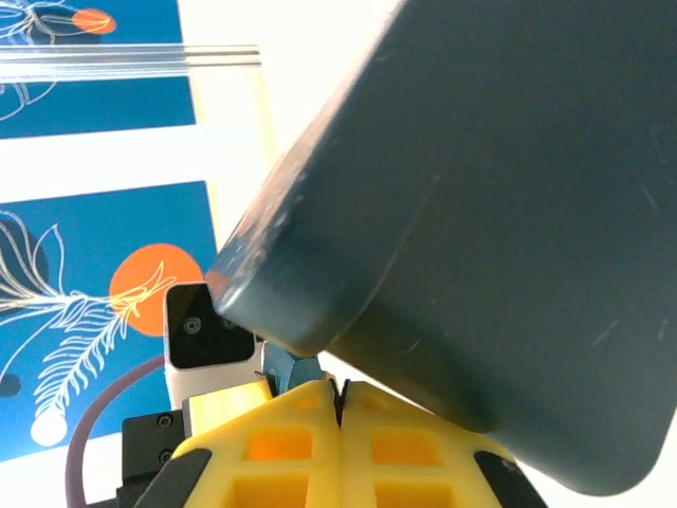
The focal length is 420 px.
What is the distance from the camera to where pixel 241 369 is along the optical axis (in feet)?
0.668

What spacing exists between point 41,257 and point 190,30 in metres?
0.466

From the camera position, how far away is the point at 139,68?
765 millimetres

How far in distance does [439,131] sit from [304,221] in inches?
0.87

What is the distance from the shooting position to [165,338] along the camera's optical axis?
19.5 centimetres

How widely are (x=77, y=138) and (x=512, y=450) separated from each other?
857 millimetres

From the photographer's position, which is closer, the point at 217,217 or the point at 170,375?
the point at 170,375

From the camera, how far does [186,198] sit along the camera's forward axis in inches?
30.30

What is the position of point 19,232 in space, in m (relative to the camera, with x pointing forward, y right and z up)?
(0.690, -0.532, 0.036)

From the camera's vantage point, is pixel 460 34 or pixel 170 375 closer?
pixel 460 34

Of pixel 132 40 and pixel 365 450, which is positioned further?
pixel 132 40

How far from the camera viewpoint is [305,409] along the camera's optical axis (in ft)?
0.255

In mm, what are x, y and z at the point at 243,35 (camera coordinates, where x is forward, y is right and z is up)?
(759, -170, 402)

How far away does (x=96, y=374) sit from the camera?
693 millimetres

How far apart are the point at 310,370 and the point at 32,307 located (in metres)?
0.752

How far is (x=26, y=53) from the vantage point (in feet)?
2.299

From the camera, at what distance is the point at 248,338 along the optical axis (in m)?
0.208

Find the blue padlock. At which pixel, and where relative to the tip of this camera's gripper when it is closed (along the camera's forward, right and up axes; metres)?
(299, 369), offset (0.022, -0.012, 0.001)
